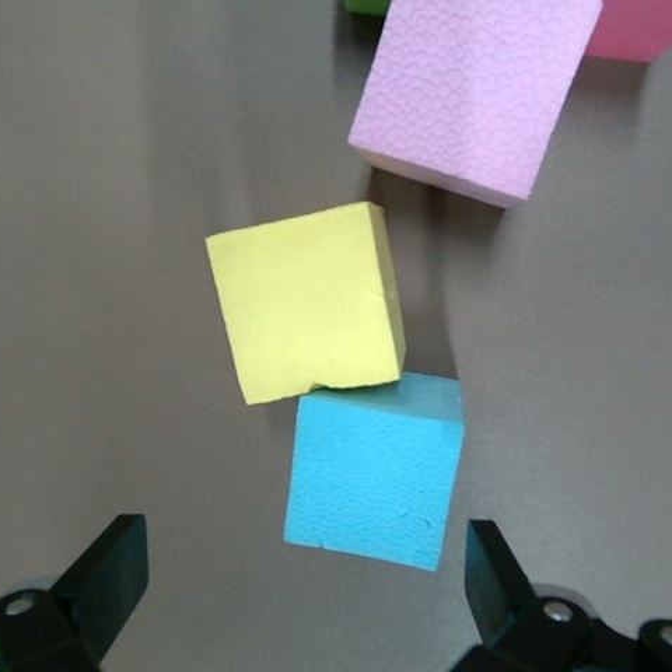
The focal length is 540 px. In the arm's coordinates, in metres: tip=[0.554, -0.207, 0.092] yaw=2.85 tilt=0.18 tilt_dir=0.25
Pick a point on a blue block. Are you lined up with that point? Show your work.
Blue block: at (375, 448)
Where the gripper would land: (328, 493)
Offset right in the image ≈ 0.017 m
Offset up in the image ≈ 0.019 m
Image right, in the arm's axes = (cos(yaw), sin(yaw)) = (cos(2.85), sin(2.85)) = (-0.958, 0.287)
Image up, in the arm's axes = (-sin(yaw), cos(yaw)) = (-0.287, -0.958)
Move = offset right × image right + offset up × image up = 0.017 × (-0.958, 0.287) + 0.019 × (-0.287, -0.958) = (-0.022, -0.013) m
New position = tip + move = (0.554, -0.207) + (-0.022, -0.013) = (0.532, -0.220) m
Distance to move = √((-0.022)² + (-0.013)²) = 0.026 m
Lined up (within 0.02 m)? 0.026 ≥ 0.02, so no
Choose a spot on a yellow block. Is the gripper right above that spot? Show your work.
Yellow block: at (304, 283)
Where the gripper would land: (328, 493)
Offset right in the image ≈ -0.007 m
Offset up in the image ≈ 0.077 m
Image right, in the arm's axes = (cos(yaw), sin(yaw)) = (cos(2.85), sin(2.85)) = (-0.958, 0.287)
Image up, in the arm's axes = (-sin(yaw), cos(yaw)) = (-0.287, -0.958)
Move = offset right × image right + offset up × image up = -0.007 × (-0.958, 0.287) + 0.077 × (-0.287, -0.958) = (-0.015, -0.076) m
New position = tip + move = (0.554, -0.207) + (-0.015, -0.076) = (0.539, -0.283) m
Distance to move = √((-0.015)² + (-0.076)²) = 0.077 m
Lined up (within 0.02 m)? 0.077 ≥ 0.02, so no
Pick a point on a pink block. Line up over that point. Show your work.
Pink block: at (469, 77)
Where the gripper would land: (328, 493)
Offset right in the image ≈ 0.047 m
Offset up in the image ≈ 0.139 m
Image right, in the arm's axes = (cos(yaw), sin(yaw)) = (cos(2.85), sin(2.85)) = (-0.958, 0.287)
Image up, in the arm's axes = (-sin(yaw), cos(yaw)) = (-0.287, -0.958)
Move = offset right × image right + offset up × image up = 0.047 × (-0.958, 0.287) + 0.139 × (-0.287, -0.958) = (-0.085, -0.120) m
New position = tip + move = (0.554, -0.207) + (-0.085, -0.120) = (0.469, -0.327) m
Distance to move = √((-0.085)² + (-0.120)²) = 0.147 m
Lined up to begin with (within 0.02 m)? 0.147 ≥ 0.02, so no
